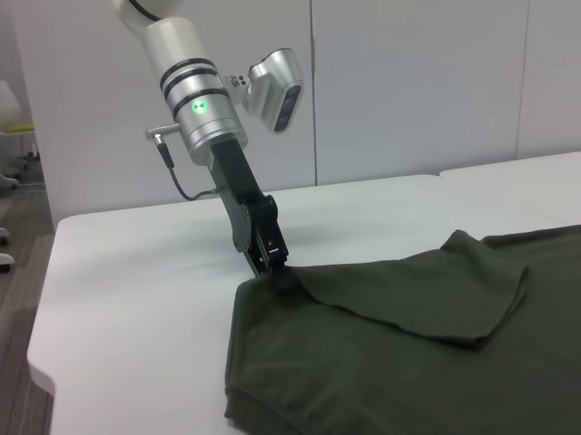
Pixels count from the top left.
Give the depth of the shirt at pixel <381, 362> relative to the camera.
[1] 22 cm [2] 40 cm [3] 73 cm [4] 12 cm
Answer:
2
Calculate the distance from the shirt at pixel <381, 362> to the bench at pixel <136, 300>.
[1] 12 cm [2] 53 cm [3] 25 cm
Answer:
3
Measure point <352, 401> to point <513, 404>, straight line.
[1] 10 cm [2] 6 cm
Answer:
1
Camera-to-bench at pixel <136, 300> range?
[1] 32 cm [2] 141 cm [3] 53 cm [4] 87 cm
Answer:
3
